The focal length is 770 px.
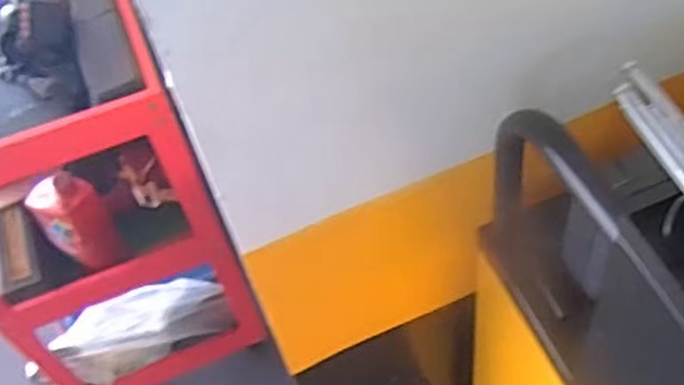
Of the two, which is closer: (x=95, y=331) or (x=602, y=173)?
(x=602, y=173)

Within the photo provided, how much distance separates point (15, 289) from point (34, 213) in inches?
4.51

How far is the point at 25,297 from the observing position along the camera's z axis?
1146mm

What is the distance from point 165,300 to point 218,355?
13.4 cm

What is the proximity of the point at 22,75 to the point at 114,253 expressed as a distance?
0.300 meters

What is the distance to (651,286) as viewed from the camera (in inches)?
17.08

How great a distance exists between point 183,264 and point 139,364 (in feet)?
0.833

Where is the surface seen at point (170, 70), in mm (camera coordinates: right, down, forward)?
(-107, -77, 487)

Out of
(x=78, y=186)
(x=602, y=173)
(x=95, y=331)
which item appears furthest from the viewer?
(x=95, y=331)

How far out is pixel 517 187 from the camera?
650 millimetres

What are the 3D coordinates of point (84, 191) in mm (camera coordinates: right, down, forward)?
(-343, -1, 1048)

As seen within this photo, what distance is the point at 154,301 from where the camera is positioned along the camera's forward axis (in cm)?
135.3

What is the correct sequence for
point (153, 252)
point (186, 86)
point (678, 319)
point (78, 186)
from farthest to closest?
point (153, 252) > point (78, 186) > point (186, 86) > point (678, 319)

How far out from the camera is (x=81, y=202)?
1.066 meters

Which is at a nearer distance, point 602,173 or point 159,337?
point 602,173

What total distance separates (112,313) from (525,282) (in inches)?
33.65

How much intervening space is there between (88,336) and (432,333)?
22.36 inches

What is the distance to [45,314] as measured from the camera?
1126 mm

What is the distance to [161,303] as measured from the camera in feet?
4.437

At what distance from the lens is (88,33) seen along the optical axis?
95.1 cm

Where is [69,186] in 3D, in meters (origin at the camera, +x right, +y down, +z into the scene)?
(-0.356, -0.008, 1.028)

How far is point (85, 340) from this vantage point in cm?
129.9

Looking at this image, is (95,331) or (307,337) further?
(95,331)
